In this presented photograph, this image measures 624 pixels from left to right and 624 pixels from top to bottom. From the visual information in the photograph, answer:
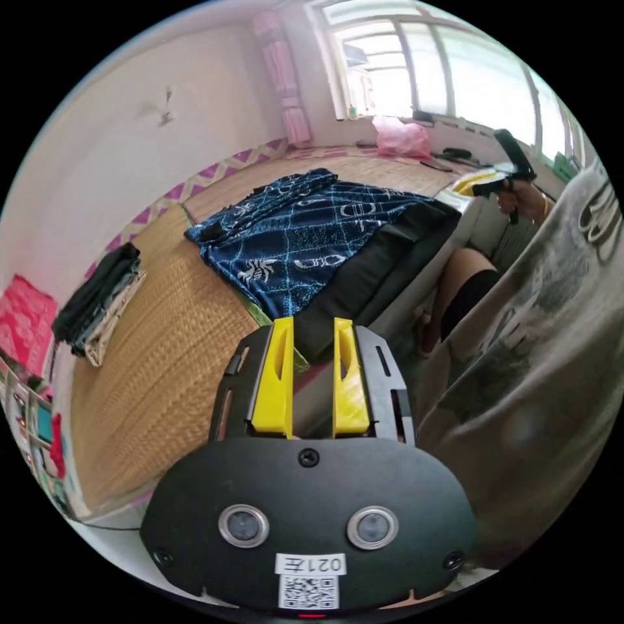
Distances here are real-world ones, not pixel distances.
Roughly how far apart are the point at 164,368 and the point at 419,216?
609 mm

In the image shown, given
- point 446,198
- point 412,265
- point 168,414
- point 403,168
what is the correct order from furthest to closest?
1. point 403,168
2. point 446,198
3. point 412,265
4. point 168,414

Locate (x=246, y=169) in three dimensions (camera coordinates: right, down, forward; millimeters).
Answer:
(-700, -1473, 1409)

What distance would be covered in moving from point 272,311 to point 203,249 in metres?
0.351

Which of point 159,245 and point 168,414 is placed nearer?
point 168,414

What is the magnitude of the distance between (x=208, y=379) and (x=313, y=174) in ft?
2.476

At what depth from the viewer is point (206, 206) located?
34.05 inches

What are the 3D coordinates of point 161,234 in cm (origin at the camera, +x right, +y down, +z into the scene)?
(-93.0, -49.4, 79.5)

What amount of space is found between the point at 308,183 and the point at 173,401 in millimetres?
722

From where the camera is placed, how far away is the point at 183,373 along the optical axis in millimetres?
244

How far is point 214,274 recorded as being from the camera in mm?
383

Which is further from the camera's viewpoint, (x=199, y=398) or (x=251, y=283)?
(x=251, y=283)

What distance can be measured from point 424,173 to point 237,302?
92.7 centimetres

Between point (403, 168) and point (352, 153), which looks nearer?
point (403, 168)

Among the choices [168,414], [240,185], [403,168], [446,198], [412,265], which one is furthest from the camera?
[240,185]

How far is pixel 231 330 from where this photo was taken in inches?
10.91

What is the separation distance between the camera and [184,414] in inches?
7.98

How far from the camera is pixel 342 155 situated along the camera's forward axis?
3.249ft

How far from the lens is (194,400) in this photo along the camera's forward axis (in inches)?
8.46

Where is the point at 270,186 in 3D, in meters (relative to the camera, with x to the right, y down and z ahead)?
(-0.204, -0.580, 0.684)

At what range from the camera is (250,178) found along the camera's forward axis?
1048 mm

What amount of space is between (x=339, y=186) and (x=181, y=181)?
1960 mm

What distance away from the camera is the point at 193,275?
0.407m
